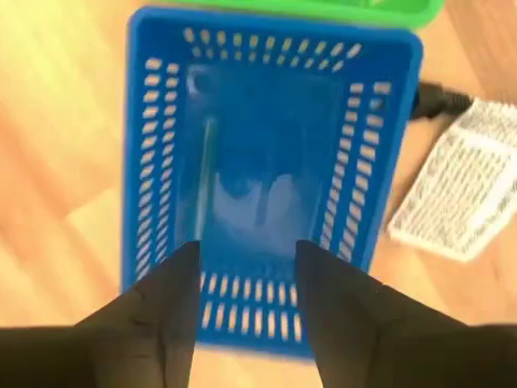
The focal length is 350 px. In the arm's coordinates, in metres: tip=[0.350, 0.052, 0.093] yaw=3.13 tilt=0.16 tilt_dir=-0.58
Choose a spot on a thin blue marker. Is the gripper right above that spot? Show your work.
Thin blue marker: at (204, 178)
Spot straight below the gripper: (257, 181)
Gap right in the picture ≈ -0.032 m
Gap up in the picture ≈ 0.002 m
Picture right, in the arm's axes = (cos(yaw), sin(yaw)) = (cos(3.13), sin(3.13)) = (-1.000, 0.012)
Picture up, in the arm's axes = (-sin(yaw), cos(yaw)) = (-0.012, -1.000)
Move = gap right × picture right + gap up × picture up = -0.032 × (-1.000, 0.012) + 0.002 × (-0.012, -1.000) = (0.032, -0.002) m
New position = tip + move = (0.350, 0.052) + (0.032, -0.002) = (0.382, 0.050) m
Distance to move = √(0.032² + (-0.002)²) = 0.032 m
Lined up (within 0.02 m)? 0.032 ≥ 0.02, so no
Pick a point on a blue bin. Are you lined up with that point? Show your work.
Blue bin: at (268, 174)
Spot straight below the gripper: (257, 181)
Gap right in the picture ≈ 0.006 m
Gap up in the picture ≈ 0.005 m
Picture right, in the arm's axes = (cos(yaw), sin(yaw)) = (cos(3.13), sin(3.13)) = (-1.000, 0.012)
Picture up, in the arm's axes = (-sin(yaw), cos(yaw)) = (-0.012, -1.000)
Move = gap right × picture right + gap up × picture up = 0.006 × (-1.000, 0.012) + 0.005 × (-0.012, -1.000) = (-0.006, -0.005) m
New position = tip + move = (0.350, 0.052) + (-0.006, -0.005) = (0.344, 0.047) m
Distance to move = √((-0.006)² + (-0.005)²) = 0.008 m
Lined up (within 0.02 m)? 0.008 < 0.02, so yes
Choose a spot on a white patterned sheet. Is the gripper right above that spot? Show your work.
White patterned sheet: at (473, 178)
Spot straight below the gripper: (257, 181)
Gap right in the picture ≈ 0.119 m
Gap up in the picture ≈ 0.005 m
Picture right, in the arm's axes = (cos(yaw), sin(yaw)) = (cos(3.13), sin(3.13)) = (-1.000, 0.012)
Picture up, in the arm's axes = (-sin(yaw), cos(yaw)) = (-0.012, -1.000)
Move = gap right × picture right + gap up × picture up = 0.119 × (-1.000, 0.012) + 0.005 × (-0.012, -1.000) = (-0.119, -0.004) m
New position = tip + move = (0.350, 0.052) + (-0.119, -0.004) = (0.231, 0.048) m
Distance to move = √((-0.119)² + (-0.004)²) = 0.119 m
Lined up (within 0.02 m)? 0.119 ≥ 0.02, so no
